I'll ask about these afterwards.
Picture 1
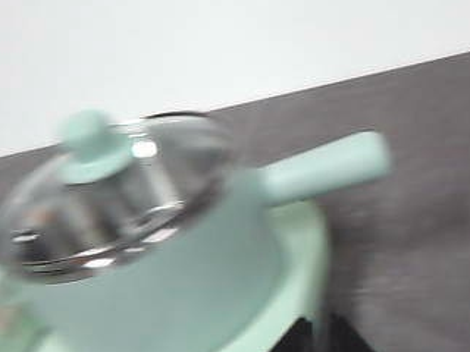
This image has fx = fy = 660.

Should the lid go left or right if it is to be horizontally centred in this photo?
right
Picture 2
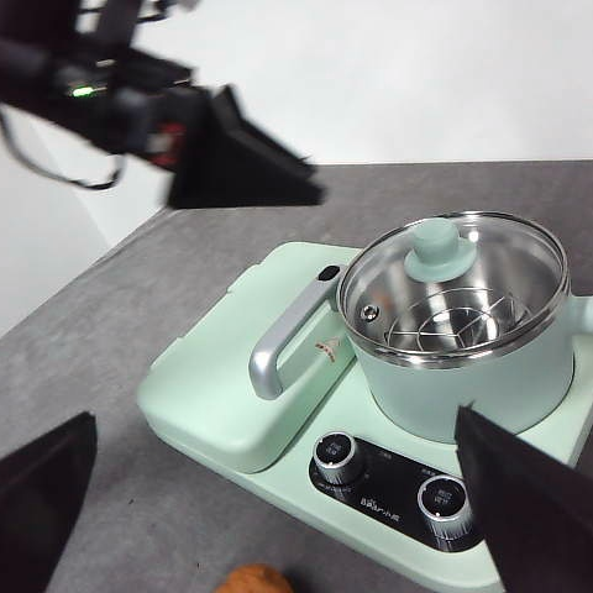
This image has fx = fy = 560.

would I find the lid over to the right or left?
right
